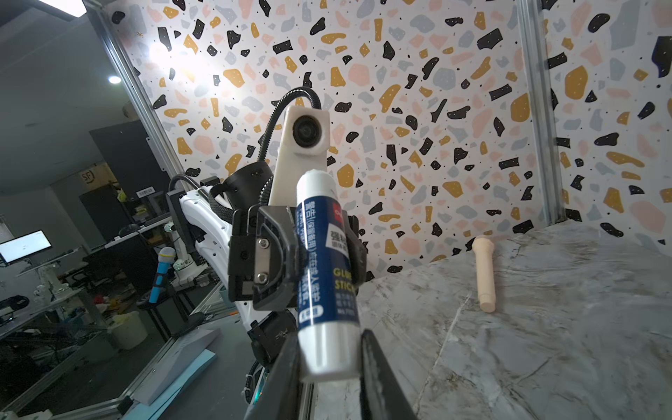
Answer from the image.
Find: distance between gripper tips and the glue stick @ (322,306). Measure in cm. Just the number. 1.7
